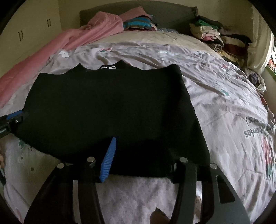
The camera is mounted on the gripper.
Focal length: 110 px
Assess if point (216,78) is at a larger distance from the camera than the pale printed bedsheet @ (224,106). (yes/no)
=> Yes
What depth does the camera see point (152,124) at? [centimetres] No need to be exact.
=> Approximately 14 centimetres.
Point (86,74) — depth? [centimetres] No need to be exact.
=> Close to 21 centimetres.
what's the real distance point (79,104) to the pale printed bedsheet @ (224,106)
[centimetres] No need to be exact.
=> Best guess: 29 centimetres.
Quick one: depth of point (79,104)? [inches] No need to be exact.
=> Maybe 6 inches.
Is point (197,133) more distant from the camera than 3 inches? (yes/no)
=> Yes
